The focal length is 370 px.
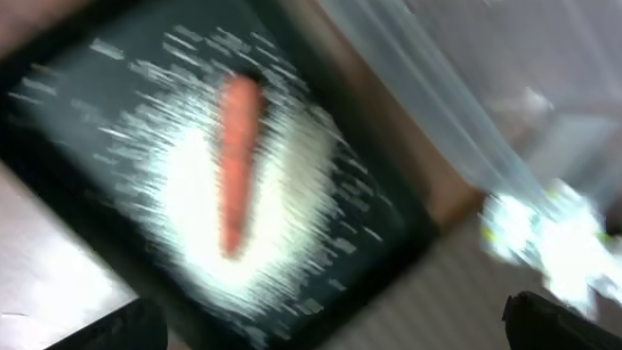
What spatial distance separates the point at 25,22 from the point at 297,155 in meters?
0.191

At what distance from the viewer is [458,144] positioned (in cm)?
27.0

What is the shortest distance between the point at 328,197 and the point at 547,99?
22.7 centimetres

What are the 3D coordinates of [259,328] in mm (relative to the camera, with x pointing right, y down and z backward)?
(-40, 122, -293)

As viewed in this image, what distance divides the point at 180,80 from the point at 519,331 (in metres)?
0.247

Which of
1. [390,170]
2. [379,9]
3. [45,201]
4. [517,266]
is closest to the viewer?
[379,9]

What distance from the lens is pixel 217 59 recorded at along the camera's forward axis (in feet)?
0.872

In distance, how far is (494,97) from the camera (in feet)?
1.045

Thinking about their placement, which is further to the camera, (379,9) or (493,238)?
(493,238)

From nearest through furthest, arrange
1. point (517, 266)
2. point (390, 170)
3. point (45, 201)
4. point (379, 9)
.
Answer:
point (379, 9)
point (45, 201)
point (390, 170)
point (517, 266)

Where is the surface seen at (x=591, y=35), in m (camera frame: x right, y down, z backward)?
(0.203, -0.101, -0.255)

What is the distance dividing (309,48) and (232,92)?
7.3 cm

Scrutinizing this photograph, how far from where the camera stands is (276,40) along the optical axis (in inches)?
10.75

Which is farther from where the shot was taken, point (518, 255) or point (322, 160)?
point (518, 255)

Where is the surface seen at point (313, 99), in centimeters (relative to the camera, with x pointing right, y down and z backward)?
(0.2, -5.7, -28.2)

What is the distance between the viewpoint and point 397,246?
1.022 ft

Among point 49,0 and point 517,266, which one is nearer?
point 49,0

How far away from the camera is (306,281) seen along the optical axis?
0.974ft

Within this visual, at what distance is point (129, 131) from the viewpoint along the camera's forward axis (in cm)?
25.9

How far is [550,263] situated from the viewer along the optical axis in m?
0.318

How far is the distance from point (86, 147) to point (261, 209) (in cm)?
12.4

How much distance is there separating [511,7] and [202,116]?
0.277 m

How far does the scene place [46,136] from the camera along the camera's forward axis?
0.819ft
